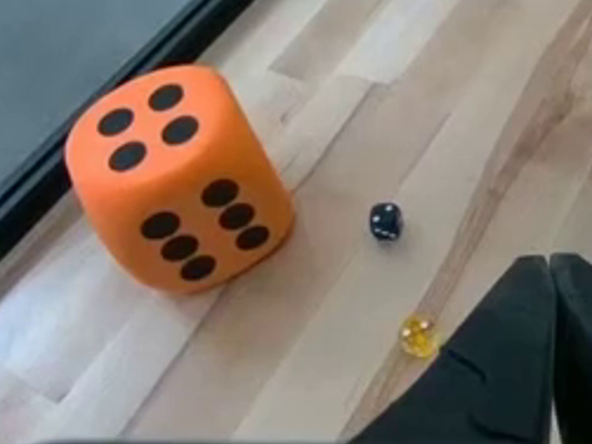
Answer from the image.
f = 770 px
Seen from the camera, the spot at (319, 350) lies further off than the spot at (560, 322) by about 11.2 inches.
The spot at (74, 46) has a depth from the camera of 86.1 inches.
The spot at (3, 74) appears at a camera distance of 86.8 inches.
